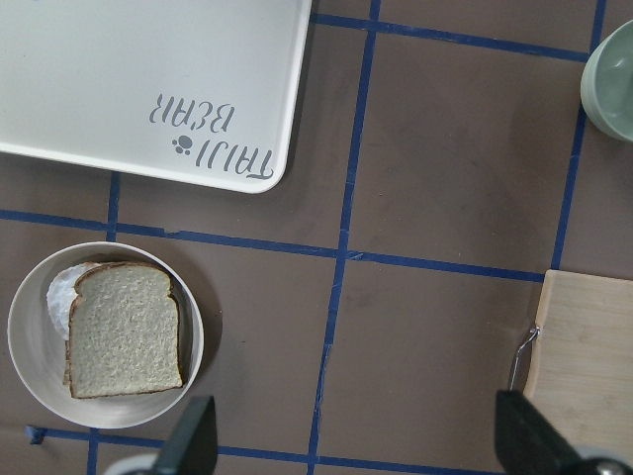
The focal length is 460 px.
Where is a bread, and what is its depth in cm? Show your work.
Pixel: (124, 309)
Opposite edges: (119, 262), (126, 394)
Size in the image = sqrt((126 - 119)**2 + (394 - 262)**2) = 132 px
Actual size ~ 13.7 cm
Depth = focal length * actual size / size in the image = 460 * 13.7 / 132 = 47.7 cm
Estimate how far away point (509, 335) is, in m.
0.511
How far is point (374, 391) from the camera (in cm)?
51.3
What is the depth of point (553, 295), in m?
0.495
